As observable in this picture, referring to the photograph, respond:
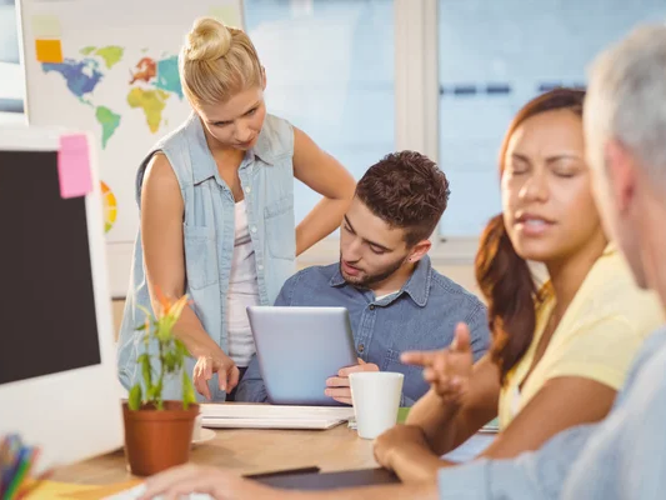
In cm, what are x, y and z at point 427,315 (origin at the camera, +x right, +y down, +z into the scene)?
(22, 15, 234)

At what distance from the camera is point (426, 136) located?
3869 millimetres

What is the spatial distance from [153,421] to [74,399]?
118 mm

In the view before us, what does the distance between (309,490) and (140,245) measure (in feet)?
5.02

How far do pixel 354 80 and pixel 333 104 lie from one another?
0.40 feet

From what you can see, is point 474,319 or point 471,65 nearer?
point 474,319

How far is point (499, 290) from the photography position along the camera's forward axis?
1.49 metres

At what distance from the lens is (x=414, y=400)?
215 centimetres

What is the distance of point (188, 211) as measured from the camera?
2515 millimetres

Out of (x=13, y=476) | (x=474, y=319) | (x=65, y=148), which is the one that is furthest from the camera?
(x=474, y=319)

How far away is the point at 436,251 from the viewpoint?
12.7 ft

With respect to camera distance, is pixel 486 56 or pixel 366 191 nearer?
pixel 366 191

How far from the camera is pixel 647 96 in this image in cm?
75

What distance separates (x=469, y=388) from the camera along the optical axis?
1571 mm

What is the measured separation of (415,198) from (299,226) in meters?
0.64

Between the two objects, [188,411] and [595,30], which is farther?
[595,30]

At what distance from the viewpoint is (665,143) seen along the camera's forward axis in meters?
0.74

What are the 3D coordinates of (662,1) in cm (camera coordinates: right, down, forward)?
(120, -90, 370)

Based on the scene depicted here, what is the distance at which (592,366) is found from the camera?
1185 millimetres

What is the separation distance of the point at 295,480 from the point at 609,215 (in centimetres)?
66

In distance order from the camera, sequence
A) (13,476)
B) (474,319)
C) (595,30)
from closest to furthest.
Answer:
1. (13,476)
2. (474,319)
3. (595,30)

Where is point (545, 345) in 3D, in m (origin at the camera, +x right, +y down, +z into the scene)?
(0.30, 0.13, 1.43)

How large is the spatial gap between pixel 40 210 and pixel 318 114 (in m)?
2.69
